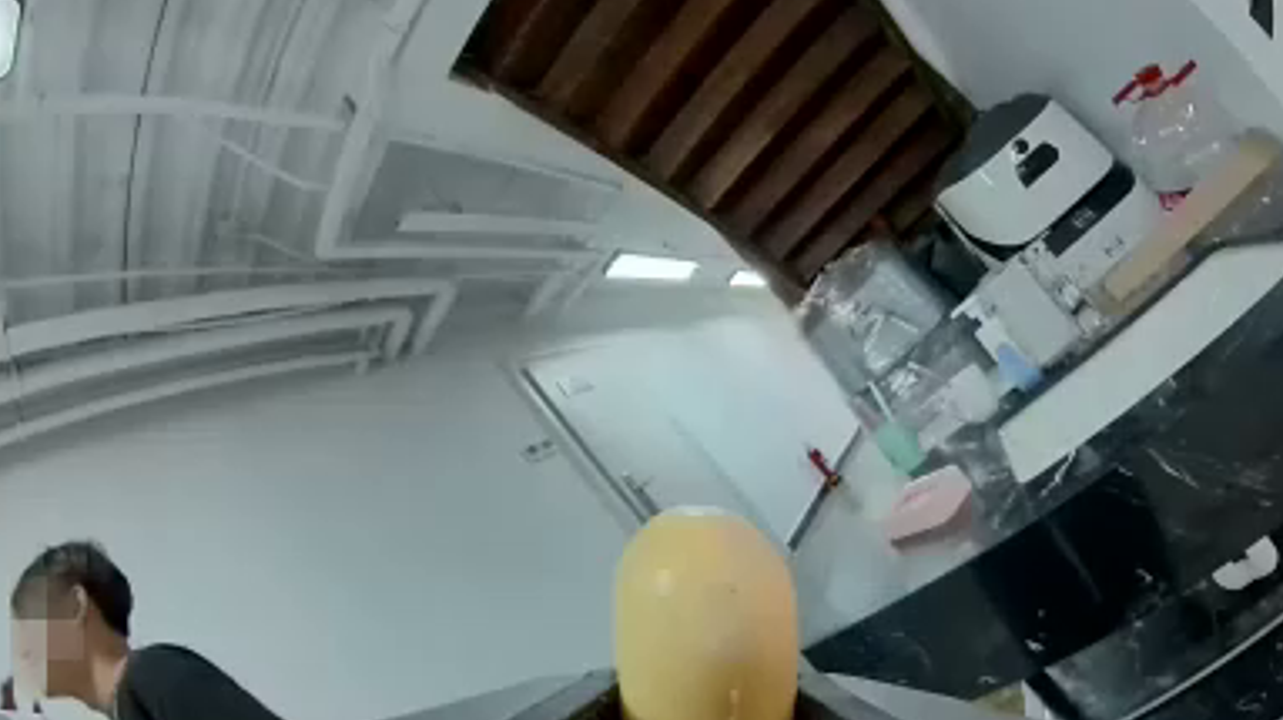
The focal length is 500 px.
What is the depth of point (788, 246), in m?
2.631
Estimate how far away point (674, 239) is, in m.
4.067
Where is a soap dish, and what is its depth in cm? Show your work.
Pixel: (912, 507)
Edge pixels: (885, 533), (966, 479)
Size in pixels = √((966 - 885)² + (533 - 479)²) = 97 px
Actual size ≈ 11.8 cm
Distance = focal length × actual size / size in pixels = 500 × 11.8 / 97 = 60.8 cm
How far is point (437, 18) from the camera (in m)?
1.180
